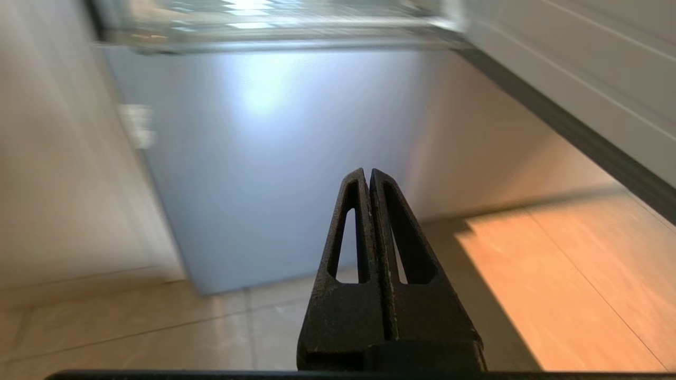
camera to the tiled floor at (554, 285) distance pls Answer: That's 118.9 cm.
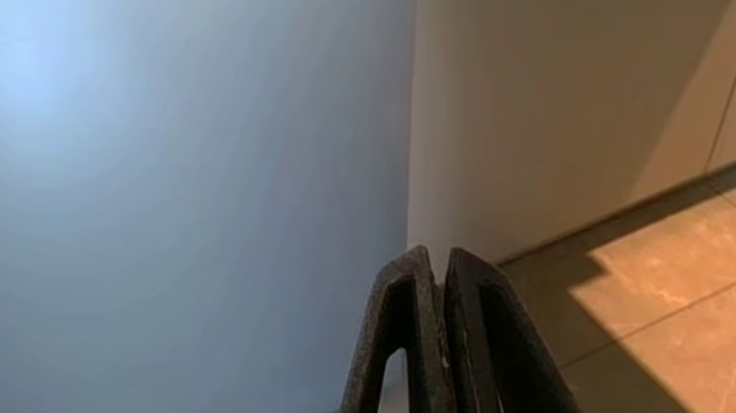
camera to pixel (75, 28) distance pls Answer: That's 69.9 cm.
